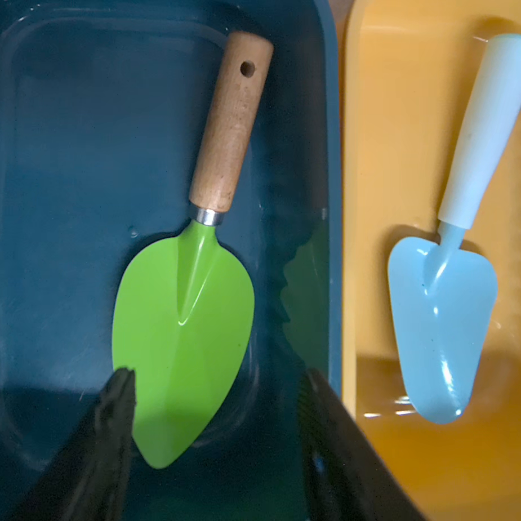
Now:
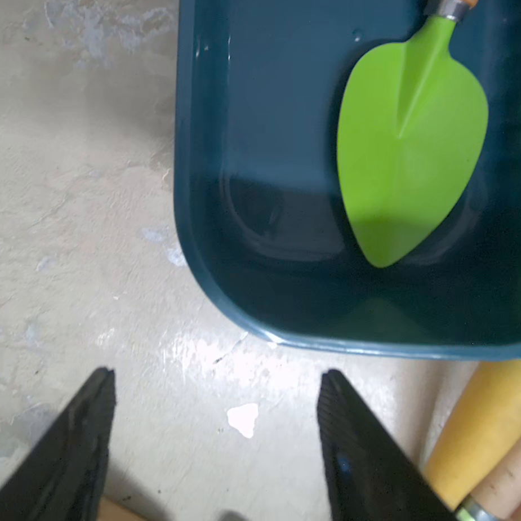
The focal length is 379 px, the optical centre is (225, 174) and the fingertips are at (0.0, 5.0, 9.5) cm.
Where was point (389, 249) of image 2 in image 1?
[172, 445]
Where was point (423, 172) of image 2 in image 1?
[202, 356]
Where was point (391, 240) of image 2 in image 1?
[174, 435]
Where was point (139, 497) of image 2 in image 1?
out of view
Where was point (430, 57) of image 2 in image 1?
[196, 252]
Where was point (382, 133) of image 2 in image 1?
[163, 322]
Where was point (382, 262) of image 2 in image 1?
[163, 462]
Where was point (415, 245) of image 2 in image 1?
[198, 435]
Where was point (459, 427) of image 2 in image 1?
out of view
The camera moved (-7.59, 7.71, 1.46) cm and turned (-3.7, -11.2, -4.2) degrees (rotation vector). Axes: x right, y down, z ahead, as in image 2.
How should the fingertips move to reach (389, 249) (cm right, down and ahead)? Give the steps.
Match in image 1: (172, 445)
Lens distortion: small
Without the rotation = (172, 445) rotated by (3.7, 11.2, 4.2) degrees = (229, 405)
Disparity in x = 229 - 389 = -160 px
Pixels from centre = 229 - 225 = 4 px
Depth = (focal length * move right - pixels from centre * move ahead) / disparity = (379 * (-7.59) - 4 * 1.46) / (-160) = (-2876.61 - 5.84) / (-160) = -2882.45 / (-160) = 18.0 cm
Right of the camera ≈ 7.9 cm
Down from the camera ≈ 3.4 cm
Offset = (right, down, depth) - fingertips = (7.9, 3.4, 18.0) - (0.0, 5.0, 9.5) = (7.9, -1.6, 8.5) cm
Is that point where the fingertips would close? no
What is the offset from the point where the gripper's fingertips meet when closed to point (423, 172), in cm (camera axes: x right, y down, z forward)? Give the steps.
Match in image 1: (202, 356)
Lens distortion: small
Without the rotation = (202, 356) rotated by (3.7, 11.2, 4.2) degrees = (264, 328)
Disparity in x = 264 - 423 = -159 px
Pixels from centre = 264 - 225 = 39 px
Depth = (focal length * move right - pixels from centre * move ahead) / disparity = (379 * (-7.59) - 39 * 1.46) / (-159) = (-2876.61 - 56.94) / (-159) = -2933.55 / (-159) = 18.5 cm
Right of the camera = (x - centre x) * depth / focal length = (423 - 225) * 18.5 / 379 = 9.7 cm
Down from the camera = (y - centre y) * depth / focal length = (172 - 174) * 18.5 / 379 = -0.1 cm
Offset = (right, down, depth) - fingertips = (9.7, -0.1, 18.5) - (0.0, 5.0, 9.5) = (9.7, -5.1, 9.0) cm
Is that point where the fingertips would close? no
